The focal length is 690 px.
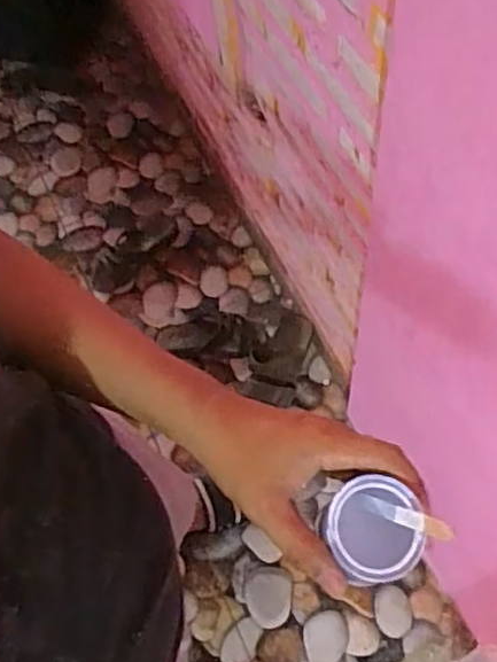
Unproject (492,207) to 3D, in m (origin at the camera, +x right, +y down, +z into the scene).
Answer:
(0.190, -0.096, 0.521)

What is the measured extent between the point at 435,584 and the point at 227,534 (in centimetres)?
40.5

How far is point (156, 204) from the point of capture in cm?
179.9

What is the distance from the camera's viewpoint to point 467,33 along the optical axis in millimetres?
489

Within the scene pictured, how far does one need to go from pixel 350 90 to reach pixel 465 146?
0.840ft

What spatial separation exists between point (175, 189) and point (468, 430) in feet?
3.960

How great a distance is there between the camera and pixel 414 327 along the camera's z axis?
833 millimetres

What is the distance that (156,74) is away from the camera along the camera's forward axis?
1934 mm

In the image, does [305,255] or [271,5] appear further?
[305,255]

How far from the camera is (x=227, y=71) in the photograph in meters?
1.178

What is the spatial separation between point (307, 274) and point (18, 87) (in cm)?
124.0

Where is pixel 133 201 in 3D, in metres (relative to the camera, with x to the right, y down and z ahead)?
(-0.300, -0.341, 1.808)

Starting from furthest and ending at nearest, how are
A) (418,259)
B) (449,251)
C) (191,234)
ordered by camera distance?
(191,234) → (418,259) → (449,251)

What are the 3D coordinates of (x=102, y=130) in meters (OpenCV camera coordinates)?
(-0.412, -0.569, 1.939)

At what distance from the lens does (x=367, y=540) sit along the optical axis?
1.435 feet

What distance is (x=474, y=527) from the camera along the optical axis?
36.97 inches

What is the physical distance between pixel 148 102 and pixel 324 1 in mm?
1334

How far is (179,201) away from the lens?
1.791 metres

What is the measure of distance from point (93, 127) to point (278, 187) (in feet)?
2.928

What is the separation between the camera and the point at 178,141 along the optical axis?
1.871m

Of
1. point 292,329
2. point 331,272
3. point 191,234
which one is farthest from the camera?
point 191,234

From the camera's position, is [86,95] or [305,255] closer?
[305,255]

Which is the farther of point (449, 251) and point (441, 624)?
point (441, 624)
